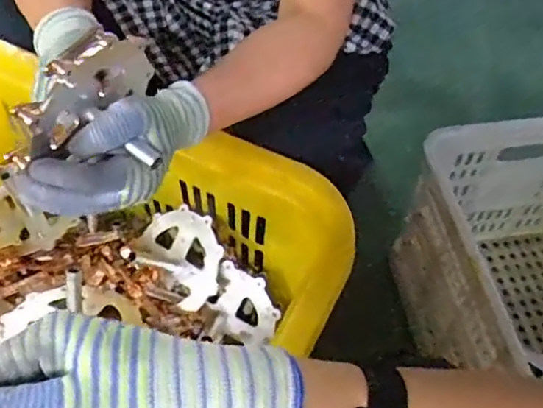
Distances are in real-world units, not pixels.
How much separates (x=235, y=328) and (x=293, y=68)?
300 millimetres

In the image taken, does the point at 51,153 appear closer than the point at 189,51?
Yes

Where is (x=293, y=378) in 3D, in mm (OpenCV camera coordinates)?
(10, 83, 271)

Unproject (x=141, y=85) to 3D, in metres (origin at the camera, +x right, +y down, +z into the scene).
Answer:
(-0.112, -0.102, 0.490)

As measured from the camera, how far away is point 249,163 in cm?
58.1

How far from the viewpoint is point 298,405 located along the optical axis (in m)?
0.266

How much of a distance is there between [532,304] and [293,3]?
0.586 m

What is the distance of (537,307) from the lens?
85.8cm

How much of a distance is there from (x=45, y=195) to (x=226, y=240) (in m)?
0.282

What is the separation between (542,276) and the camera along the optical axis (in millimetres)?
892

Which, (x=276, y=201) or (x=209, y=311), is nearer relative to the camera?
(x=276, y=201)

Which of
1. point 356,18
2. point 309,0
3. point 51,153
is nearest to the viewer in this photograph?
point 51,153

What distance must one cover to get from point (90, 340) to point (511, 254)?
796mm

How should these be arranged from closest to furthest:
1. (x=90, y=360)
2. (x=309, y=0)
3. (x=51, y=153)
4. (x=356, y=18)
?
(x=90, y=360) < (x=51, y=153) < (x=309, y=0) < (x=356, y=18)

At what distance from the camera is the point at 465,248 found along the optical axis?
2.119 ft

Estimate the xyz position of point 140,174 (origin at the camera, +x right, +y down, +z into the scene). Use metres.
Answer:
(-0.102, -0.023, 0.444)

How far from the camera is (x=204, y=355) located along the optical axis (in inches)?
10.59

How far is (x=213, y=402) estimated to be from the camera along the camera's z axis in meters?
0.257

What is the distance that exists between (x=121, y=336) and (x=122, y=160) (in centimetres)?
20.5

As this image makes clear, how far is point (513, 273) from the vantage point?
89.0cm

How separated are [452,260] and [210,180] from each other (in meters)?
0.322

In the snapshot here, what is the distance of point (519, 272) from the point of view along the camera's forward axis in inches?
35.02

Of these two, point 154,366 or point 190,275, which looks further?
point 190,275
